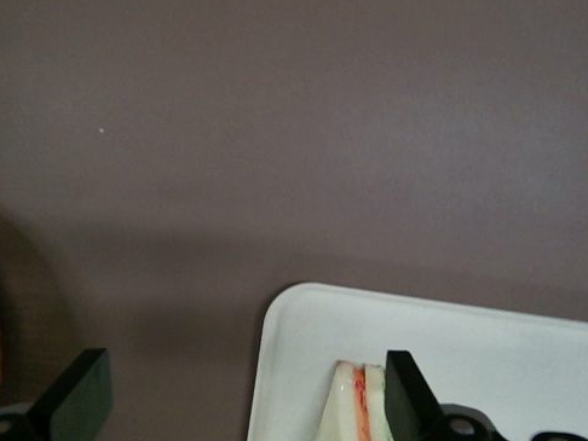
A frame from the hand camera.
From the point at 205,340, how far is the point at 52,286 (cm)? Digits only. 12.0
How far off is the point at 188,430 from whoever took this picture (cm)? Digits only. 35.2
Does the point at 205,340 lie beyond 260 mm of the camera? yes
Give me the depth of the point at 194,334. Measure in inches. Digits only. 13.7
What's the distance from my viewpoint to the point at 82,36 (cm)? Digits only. 33.3
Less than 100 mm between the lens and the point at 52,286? no
